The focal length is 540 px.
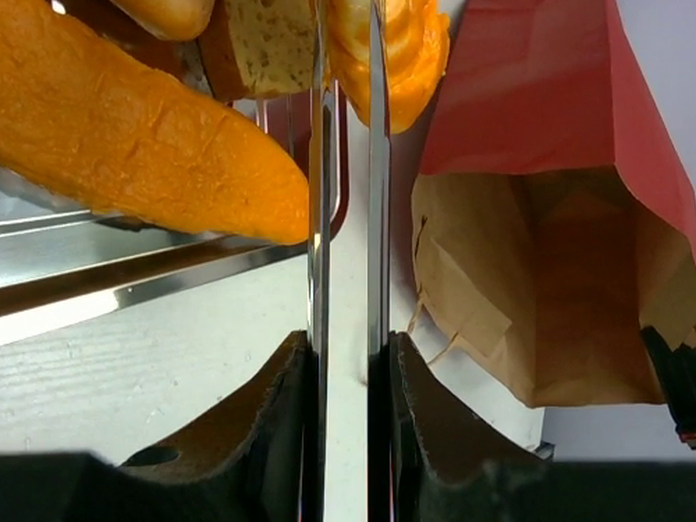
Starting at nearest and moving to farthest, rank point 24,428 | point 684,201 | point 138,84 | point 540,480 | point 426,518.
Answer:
1. point 540,480
2. point 426,518
3. point 138,84
4. point 24,428
5. point 684,201

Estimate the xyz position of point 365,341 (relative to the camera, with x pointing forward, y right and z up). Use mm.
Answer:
(429, 14, -63)

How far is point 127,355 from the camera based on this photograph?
0.907 feet

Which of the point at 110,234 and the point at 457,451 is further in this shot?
the point at 110,234

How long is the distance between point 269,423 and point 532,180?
0.593m

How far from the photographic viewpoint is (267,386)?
103mm

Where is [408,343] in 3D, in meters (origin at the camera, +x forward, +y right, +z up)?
(0.133, 0.015, -0.020)

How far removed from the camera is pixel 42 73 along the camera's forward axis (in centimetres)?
19.0

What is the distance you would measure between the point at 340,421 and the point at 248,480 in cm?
37.0

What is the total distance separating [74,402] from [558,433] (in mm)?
781

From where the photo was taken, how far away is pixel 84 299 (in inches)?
9.70

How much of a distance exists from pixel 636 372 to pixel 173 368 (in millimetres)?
416

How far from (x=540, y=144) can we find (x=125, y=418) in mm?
274

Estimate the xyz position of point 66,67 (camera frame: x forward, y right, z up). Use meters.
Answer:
(0.195, -0.099, 0.068)

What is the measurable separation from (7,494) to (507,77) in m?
0.394

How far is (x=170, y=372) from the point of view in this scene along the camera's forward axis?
0.297 meters

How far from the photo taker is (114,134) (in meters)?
0.214

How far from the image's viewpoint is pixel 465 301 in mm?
474

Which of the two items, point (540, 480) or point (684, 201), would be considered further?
point (684, 201)

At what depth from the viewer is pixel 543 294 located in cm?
58.7

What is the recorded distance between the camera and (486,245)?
52.8cm

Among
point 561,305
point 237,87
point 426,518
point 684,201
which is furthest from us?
point 561,305

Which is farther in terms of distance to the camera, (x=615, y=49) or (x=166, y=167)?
(x=615, y=49)
